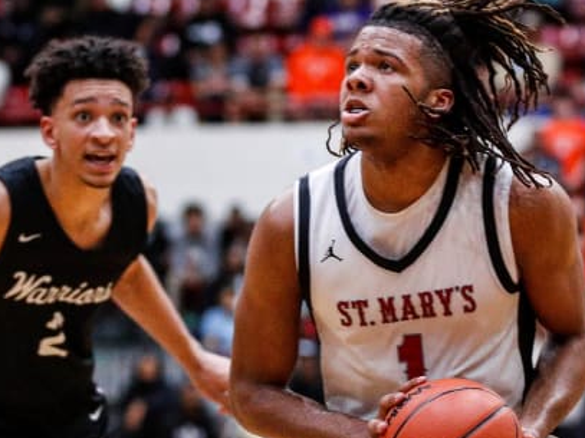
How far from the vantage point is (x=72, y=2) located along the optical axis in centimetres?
1572

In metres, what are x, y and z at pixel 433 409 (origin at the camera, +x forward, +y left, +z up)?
(4.21, -0.37, -0.51)

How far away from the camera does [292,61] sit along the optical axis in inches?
578

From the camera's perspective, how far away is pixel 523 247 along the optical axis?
14.9 feet

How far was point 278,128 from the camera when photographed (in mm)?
14754

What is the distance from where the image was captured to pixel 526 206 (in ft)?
14.9

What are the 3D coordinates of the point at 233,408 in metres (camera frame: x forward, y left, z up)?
(4.83, 0.18, -0.57)

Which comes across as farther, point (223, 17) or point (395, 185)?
point (223, 17)

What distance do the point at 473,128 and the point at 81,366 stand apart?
6.25 feet

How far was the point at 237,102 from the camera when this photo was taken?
14.9 m

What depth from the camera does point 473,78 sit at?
15.3 feet

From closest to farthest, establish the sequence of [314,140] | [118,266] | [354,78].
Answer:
[354,78] → [118,266] → [314,140]

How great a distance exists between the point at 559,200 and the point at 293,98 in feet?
33.8

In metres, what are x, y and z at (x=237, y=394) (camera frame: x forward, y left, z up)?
(4.78, 0.16, -0.53)

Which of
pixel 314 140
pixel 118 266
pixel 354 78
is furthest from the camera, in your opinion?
pixel 314 140

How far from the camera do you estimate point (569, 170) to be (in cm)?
1343

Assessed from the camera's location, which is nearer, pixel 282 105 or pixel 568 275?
pixel 568 275

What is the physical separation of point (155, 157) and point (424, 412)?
35.1ft

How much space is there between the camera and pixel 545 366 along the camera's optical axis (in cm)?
464

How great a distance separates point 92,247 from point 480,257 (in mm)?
1637

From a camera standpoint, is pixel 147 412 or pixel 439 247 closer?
pixel 439 247

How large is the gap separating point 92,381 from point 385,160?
1796mm

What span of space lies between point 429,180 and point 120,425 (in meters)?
8.14
